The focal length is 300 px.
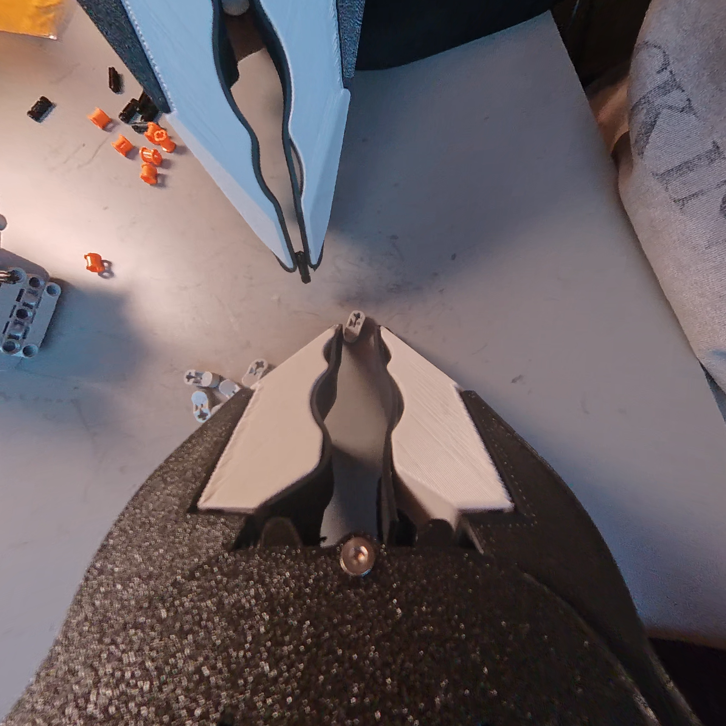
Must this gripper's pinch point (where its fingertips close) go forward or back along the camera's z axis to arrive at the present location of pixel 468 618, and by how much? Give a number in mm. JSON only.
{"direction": "back", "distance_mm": 108}

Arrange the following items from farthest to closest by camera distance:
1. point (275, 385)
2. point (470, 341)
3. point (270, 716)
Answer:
point (470, 341) > point (275, 385) > point (270, 716)

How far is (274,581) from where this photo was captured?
0.160 feet

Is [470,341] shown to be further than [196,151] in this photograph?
Yes

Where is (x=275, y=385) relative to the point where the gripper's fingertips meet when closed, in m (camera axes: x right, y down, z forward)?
(-0.028, 0.022, -0.055)

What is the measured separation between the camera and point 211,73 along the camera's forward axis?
9.8 cm

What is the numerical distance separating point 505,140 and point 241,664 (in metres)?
0.239

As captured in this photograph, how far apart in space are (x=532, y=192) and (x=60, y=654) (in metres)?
0.234

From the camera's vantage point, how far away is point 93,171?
17.8 cm

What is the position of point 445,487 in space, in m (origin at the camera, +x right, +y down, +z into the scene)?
(0.018, 0.028, 0.068)

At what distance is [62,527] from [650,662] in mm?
209

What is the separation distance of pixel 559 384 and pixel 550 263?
0.065 m

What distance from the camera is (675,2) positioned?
0.135 meters

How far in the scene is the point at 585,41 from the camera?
219 millimetres

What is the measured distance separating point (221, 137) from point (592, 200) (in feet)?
0.616

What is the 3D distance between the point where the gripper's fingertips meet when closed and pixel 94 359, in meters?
0.139

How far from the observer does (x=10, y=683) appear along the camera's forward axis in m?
0.130

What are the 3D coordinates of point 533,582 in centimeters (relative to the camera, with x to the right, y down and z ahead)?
(2.8, 3.5, 4.9)

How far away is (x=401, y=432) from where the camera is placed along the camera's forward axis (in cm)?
8.2

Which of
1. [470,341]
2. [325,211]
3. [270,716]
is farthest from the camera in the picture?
[470,341]

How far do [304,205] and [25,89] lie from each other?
0.737ft

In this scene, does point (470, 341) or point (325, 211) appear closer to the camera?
point (325, 211)

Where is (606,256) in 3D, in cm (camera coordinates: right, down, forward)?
(13.0, -5.7, 16.3)

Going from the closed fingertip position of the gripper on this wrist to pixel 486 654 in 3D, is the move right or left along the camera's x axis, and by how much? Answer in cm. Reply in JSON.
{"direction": "right", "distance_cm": 1.7}

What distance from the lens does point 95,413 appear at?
0.152 meters

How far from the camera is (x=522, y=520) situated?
0.202 feet

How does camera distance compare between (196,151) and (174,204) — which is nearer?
(196,151)
